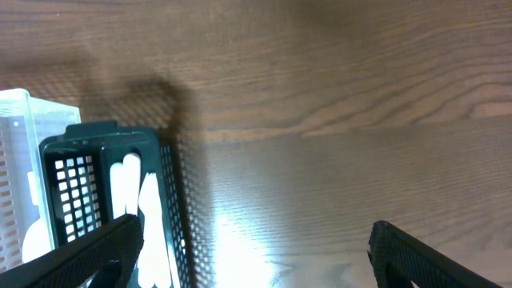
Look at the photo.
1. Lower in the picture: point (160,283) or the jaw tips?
point (160,283)
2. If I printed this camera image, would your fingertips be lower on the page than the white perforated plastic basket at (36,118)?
yes
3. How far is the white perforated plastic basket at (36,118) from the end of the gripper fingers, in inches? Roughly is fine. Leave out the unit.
12
